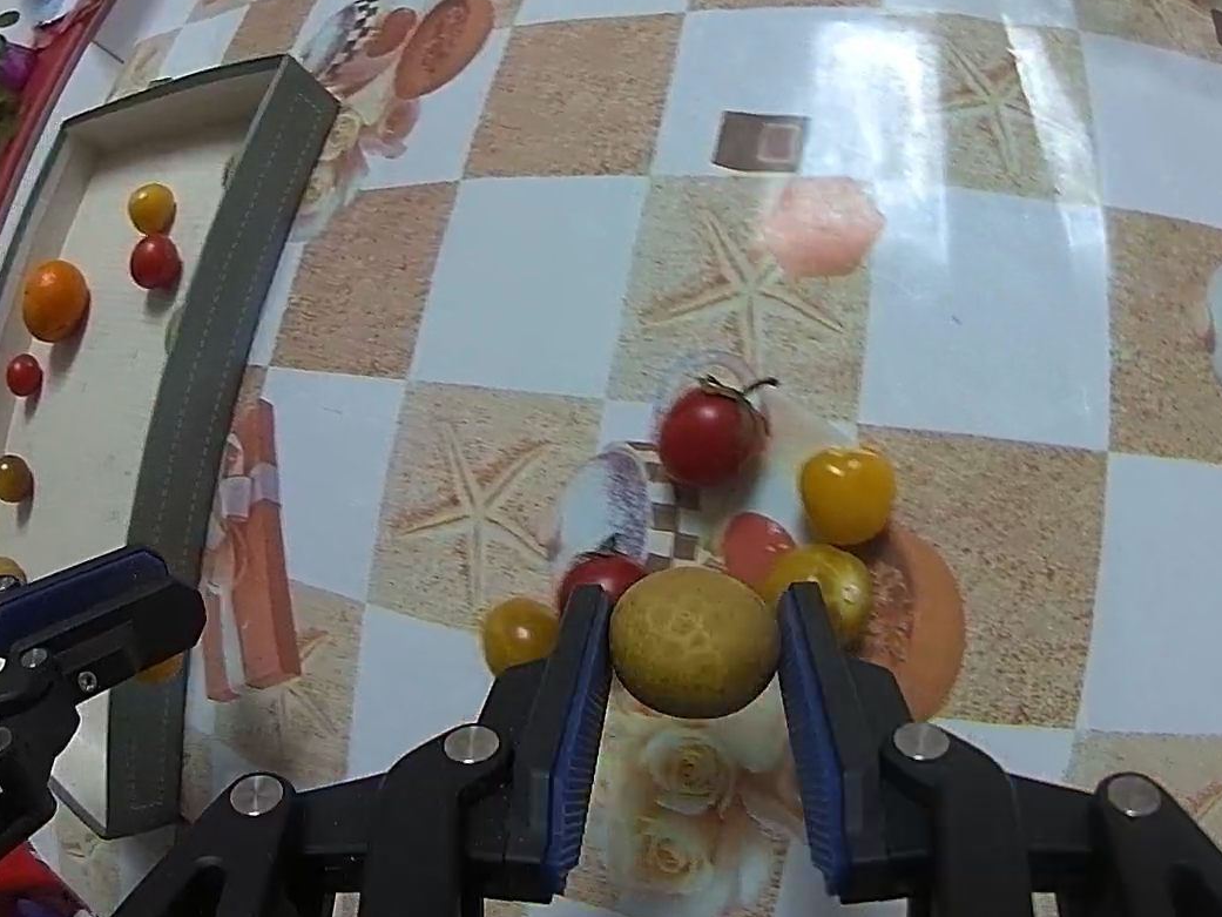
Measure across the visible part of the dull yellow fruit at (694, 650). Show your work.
Real span ≈ 2.4 cm
Endpoints: (694, 566), (694, 717)
Apparent span = 717 − 566 = 151 px
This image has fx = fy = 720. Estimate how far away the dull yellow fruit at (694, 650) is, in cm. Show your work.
Depth = focal length × real span / apparent span = 720 × 2.4 / 151 = 11.4 cm
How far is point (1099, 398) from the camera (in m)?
0.15
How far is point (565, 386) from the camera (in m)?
0.19
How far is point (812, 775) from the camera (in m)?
0.08
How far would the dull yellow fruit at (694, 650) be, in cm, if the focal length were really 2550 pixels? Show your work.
Depth = focal length × real span / apparent span = 2550 × 2.4 / 151 = 40.5 cm
